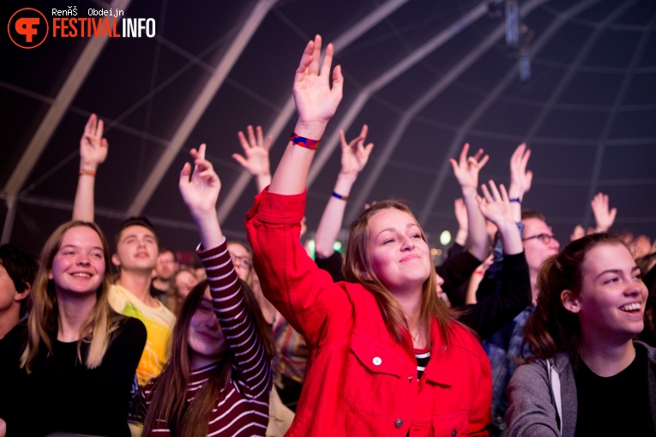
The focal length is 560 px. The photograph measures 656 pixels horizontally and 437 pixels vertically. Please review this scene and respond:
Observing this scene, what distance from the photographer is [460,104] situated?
10492mm

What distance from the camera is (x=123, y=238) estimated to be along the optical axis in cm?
343

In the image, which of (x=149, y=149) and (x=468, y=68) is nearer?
(x=149, y=149)

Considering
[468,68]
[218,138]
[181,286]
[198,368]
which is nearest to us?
[198,368]

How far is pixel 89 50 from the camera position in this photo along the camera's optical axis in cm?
607

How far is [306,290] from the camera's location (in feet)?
5.57

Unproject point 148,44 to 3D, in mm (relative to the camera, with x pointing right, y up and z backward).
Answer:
(-2071, 2017, -6445)

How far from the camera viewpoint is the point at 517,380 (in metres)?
2.04

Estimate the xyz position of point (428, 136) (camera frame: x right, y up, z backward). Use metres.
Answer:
(1.94, 1.58, -10.76)

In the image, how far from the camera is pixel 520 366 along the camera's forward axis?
6.89 feet

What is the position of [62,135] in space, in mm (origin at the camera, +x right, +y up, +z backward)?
(-3158, 983, -6625)

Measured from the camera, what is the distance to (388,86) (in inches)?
379

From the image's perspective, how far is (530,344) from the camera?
2.19m

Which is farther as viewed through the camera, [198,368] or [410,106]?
[410,106]

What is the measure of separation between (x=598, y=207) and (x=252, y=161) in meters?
3.47

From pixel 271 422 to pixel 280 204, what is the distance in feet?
4.27

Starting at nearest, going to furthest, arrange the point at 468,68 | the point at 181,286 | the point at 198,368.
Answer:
the point at 198,368 → the point at 181,286 → the point at 468,68

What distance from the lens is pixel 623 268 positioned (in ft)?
6.61

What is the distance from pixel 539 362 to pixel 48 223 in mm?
6678

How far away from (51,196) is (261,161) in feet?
16.8

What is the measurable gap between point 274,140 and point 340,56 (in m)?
1.65

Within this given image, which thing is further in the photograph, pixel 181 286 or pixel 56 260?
pixel 181 286

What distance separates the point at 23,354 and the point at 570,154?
10633mm
